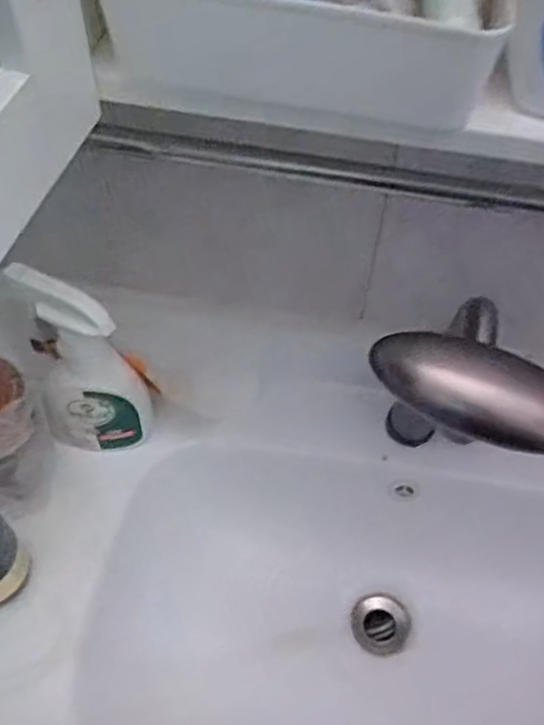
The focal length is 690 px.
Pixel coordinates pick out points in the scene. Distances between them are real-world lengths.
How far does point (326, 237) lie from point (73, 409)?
270 mm

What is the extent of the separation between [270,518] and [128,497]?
15.2cm

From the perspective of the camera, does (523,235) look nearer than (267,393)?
Yes

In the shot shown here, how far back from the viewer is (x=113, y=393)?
609 millimetres

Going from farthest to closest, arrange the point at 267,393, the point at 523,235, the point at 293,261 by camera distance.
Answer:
the point at 267,393 → the point at 293,261 → the point at 523,235

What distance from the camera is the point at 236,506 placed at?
0.723m

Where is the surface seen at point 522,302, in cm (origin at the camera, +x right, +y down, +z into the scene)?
(23.0, -5.5, 62.8)

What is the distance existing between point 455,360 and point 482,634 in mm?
408

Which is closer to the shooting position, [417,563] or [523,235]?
[523,235]

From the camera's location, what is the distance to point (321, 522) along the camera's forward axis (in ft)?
2.395

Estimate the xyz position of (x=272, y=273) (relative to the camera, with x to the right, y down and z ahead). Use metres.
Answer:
(0.000, -0.081, 0.644)

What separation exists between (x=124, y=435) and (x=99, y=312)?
150 millimetres

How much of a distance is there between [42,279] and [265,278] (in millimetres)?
201

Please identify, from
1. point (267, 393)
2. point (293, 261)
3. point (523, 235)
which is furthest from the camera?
point (267, 393)

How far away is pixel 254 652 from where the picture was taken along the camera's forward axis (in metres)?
0.703

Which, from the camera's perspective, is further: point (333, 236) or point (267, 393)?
point (267, 393)

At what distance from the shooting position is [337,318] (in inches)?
26.59

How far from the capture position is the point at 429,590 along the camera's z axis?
2.307ft

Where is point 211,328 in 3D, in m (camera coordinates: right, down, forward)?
(-0.058, -0.033, 0.668)

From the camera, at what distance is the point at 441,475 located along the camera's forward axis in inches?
27.48

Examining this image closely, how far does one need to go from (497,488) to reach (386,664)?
0.218 metres

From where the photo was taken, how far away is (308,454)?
726 mm

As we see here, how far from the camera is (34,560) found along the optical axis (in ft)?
1.963
